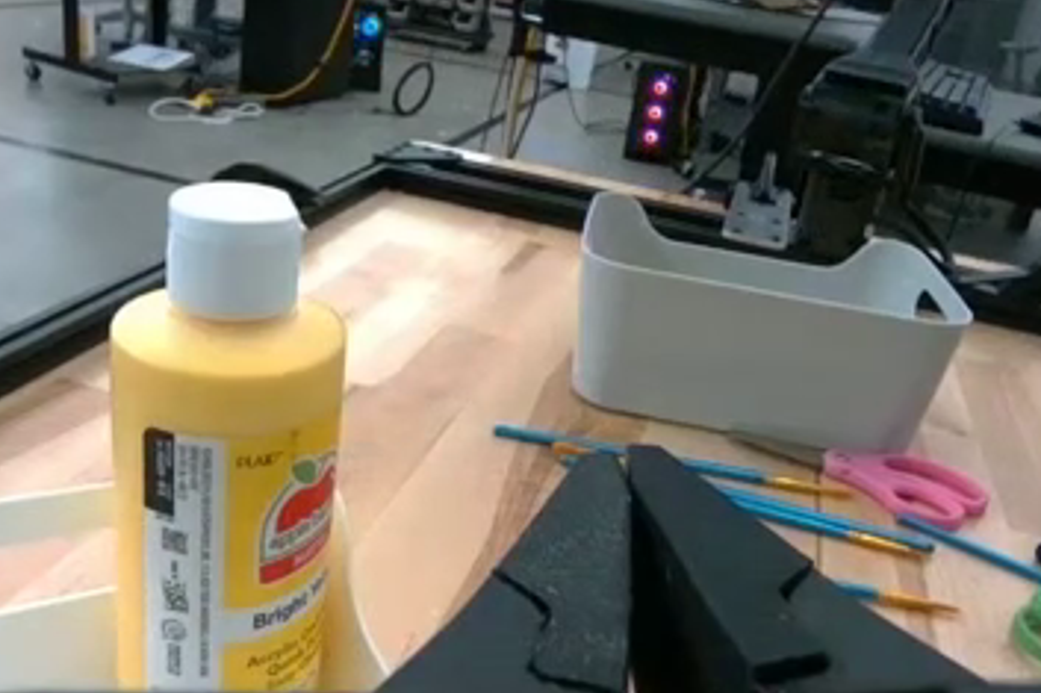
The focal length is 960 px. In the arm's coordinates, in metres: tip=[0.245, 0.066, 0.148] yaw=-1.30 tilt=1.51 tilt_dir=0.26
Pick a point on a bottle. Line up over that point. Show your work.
Bottle: at (228, 352)
Going straight down, the gripper lands: below the image
Error right in the image ≈ -0.066 m
Error up in the image ≈ 0.077 m
Image right, in the arm's axes = (cos(yaw), sin(yaw)) = (cos(-1.30), sin(-1.30)) = (0.267, -0.964)
Image up, in the arm's axes = (-sin(yaw), cos(yaw)) = (0.964, 0.267)
Move = error right * image right + error up * image up = -0.066 * (0.267, -0.964) + 0.077 * (0.964, 0.267) = (0.057, 0.084) m
Target = tip + move = (0.245, 0.066) + (0.057, 0.084) = (0.302, 0.150) m
Length of the move = sqrt(0.057^2 + 0.084^2) = 0.102 m
Already lined up (within 0.02 m)? 0.102 >= 0.02, so no
